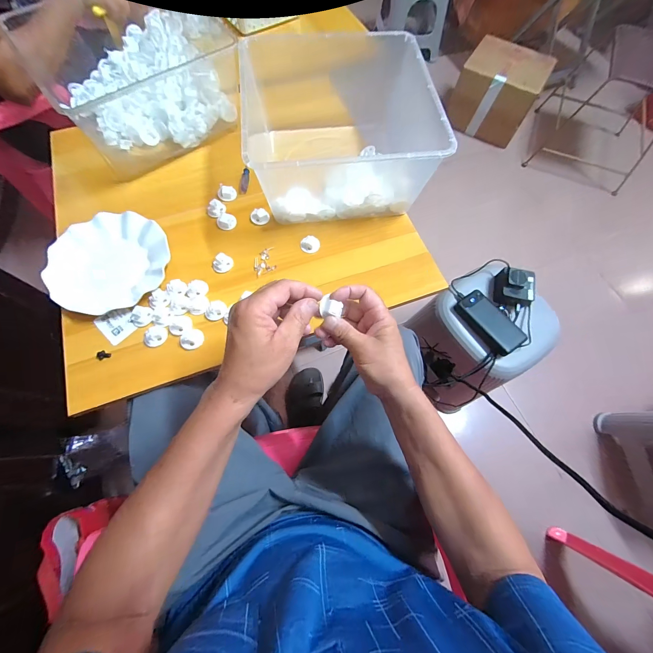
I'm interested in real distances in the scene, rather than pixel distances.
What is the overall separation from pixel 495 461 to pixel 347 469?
2.622 ft

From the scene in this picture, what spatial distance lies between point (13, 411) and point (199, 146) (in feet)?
2.29

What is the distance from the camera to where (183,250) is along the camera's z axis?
49.8 cm

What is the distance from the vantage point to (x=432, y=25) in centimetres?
146.7

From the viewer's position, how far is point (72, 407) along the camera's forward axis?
1.360ft

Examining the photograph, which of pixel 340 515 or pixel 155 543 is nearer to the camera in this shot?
pixel 155 543

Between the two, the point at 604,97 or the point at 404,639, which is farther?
the point at 604,97

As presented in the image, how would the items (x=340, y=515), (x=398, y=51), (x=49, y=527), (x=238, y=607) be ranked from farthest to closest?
1. (x=49, y=527)
2. (x=398, y=51)
3. (x=340, y=515)
4. (x=238, y=607)

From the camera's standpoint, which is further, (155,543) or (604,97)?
(604,97)

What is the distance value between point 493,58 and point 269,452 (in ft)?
5.39

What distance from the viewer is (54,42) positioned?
0.61 meters

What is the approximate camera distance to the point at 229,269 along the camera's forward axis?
1.632 ft

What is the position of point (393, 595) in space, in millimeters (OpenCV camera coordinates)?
(66, 266, 290)

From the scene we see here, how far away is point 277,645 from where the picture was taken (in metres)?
0.21

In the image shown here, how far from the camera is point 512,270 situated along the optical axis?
2.219ft

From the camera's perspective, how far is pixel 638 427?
790 millimetres

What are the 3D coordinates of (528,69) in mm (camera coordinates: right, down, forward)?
(806, -1023, 1193)

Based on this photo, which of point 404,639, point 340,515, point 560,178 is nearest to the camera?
point 404,639

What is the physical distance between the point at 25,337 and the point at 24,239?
2.308ft

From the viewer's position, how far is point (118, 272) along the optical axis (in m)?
0.48

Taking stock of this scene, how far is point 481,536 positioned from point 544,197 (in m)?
1.60

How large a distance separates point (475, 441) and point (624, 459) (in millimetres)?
380

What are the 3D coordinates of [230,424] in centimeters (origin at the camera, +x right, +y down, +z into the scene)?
(-8.7, 8.9, 26.7)
